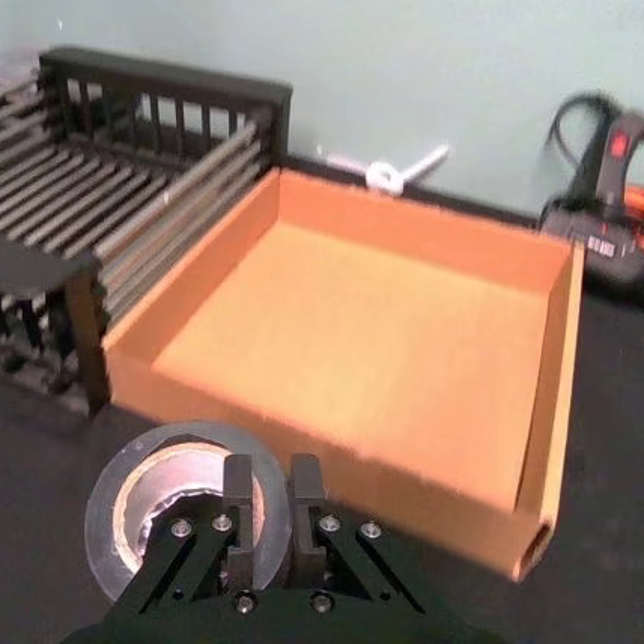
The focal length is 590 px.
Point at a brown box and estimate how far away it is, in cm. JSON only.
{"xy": [385, 336], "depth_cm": 34.6}
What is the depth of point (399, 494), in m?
0.239
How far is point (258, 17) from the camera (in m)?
0.480
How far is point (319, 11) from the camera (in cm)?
45.3
